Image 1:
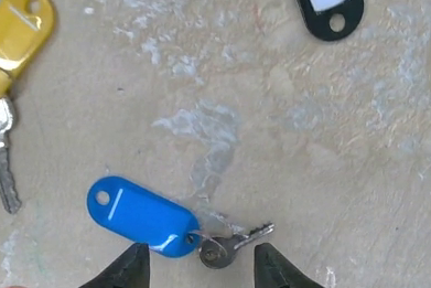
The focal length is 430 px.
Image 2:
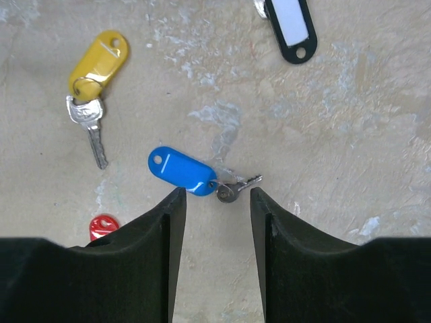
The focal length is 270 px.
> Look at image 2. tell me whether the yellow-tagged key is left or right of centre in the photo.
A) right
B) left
B) left
